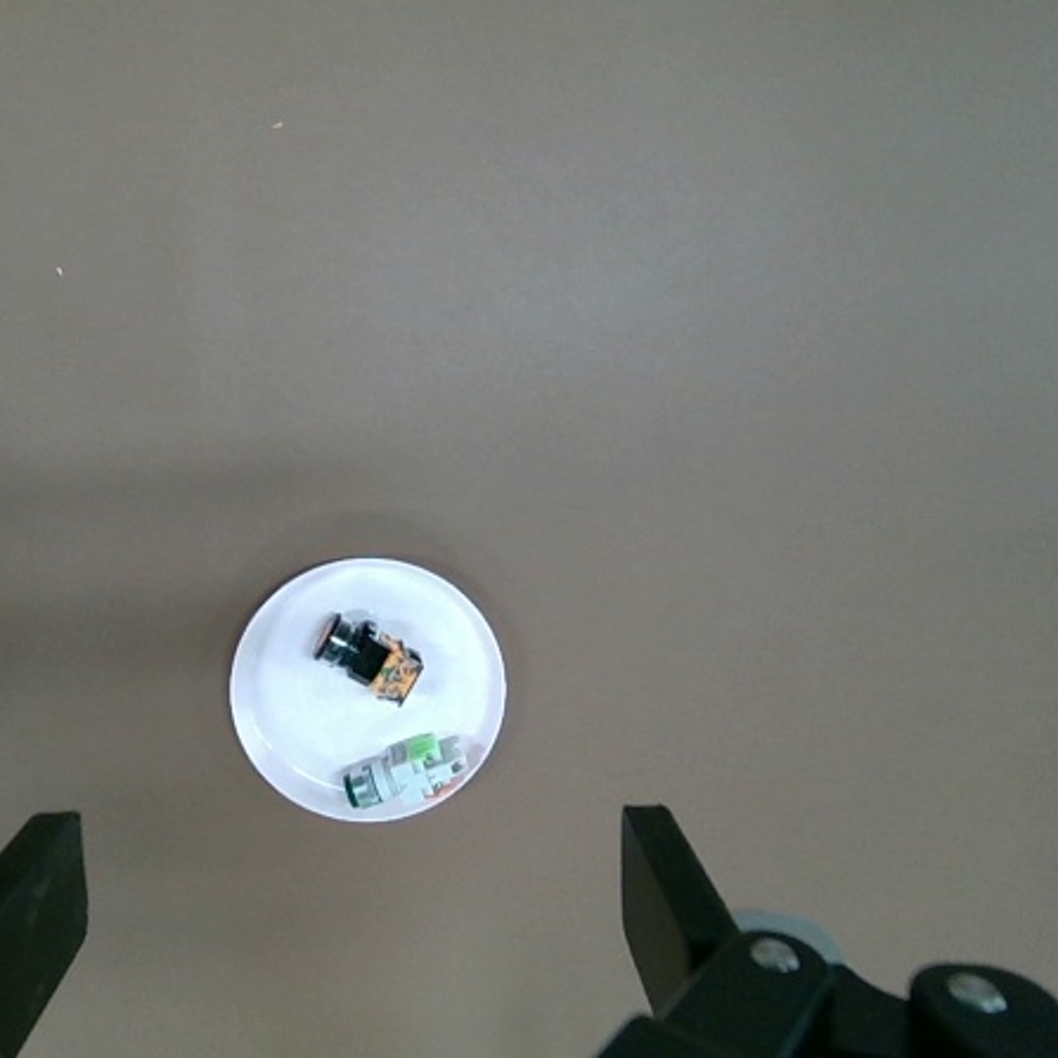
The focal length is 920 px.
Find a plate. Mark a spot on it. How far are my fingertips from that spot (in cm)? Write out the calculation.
Where the fingertips would meet: at (351, 827), depth: about 16.4 cm
Plate: at (304, 720), depth: about 62.9 cm
Ahead = object depth - fingertip depth = 62.9 - 16.4 = 46.5 cm
Right of the fingertips: about -6.3 cm
Down from the fingertips: about 9.6 cm
Total distance = sqrt(ahead^2 + right^2 + down^2) = sqrt(46.5^2 + (-6.3)^2 + 9.6^2) = 47.9 cm
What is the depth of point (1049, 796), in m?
0.666
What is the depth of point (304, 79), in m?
0.577
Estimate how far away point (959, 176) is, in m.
0.601
